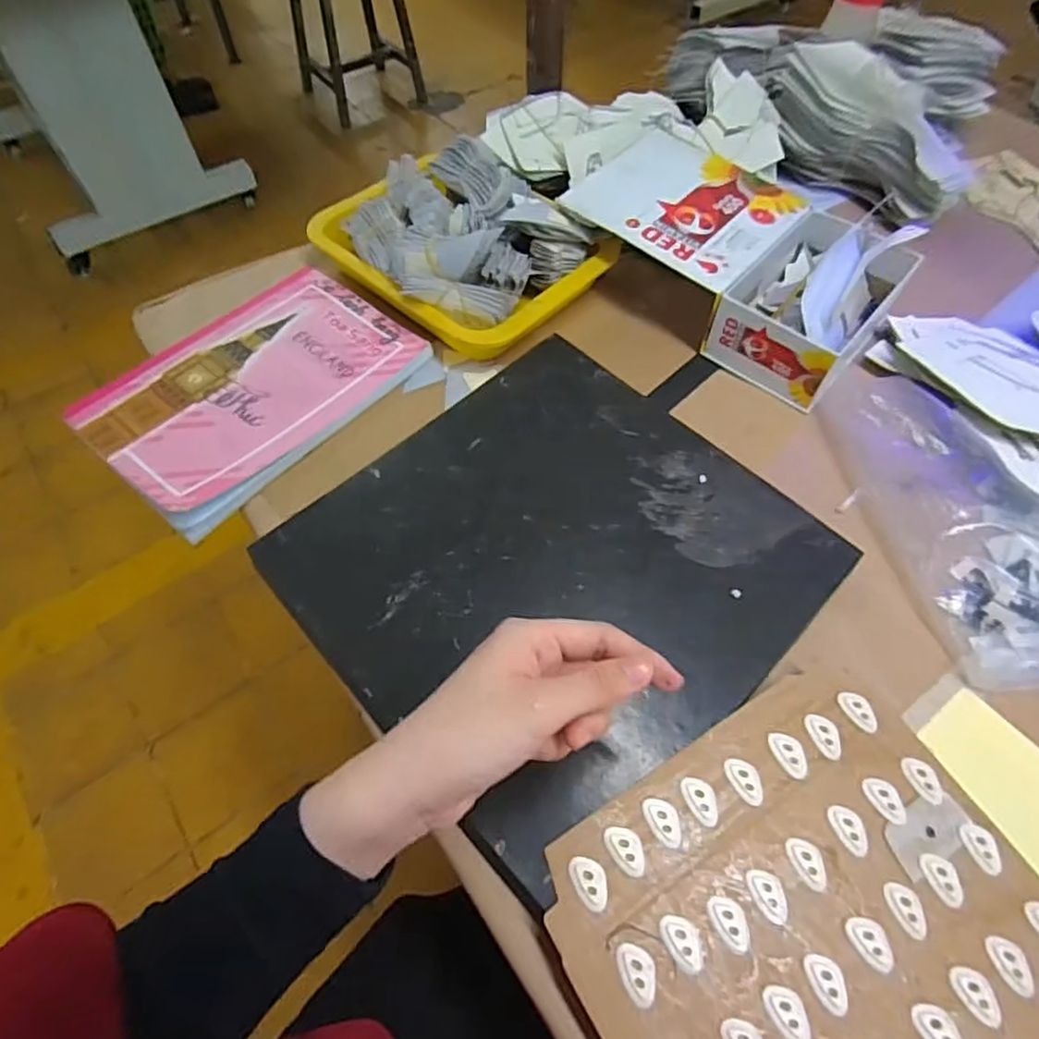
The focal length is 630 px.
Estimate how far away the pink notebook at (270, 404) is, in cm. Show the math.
Endpoints: (124, 481), (361, 297)
Real size ≈ 24.8 cm
Apparent size = √((361 - 124)² + (481 - 297)²) = 300 px
Depth = focal length · real size / apparent size = 630 · 24.8 / 300 = 52.1 cm
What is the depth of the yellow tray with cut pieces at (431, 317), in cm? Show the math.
Endpoints: (310, 218), (587, 291)
Real size ≈ 25.8 cm
Apparent size = √((587 - 310)² + (291 - 218)²) = 286 px
Depth = focal length · real size / apparent size = 630 · 25.8 / 286 = 56.8 cm
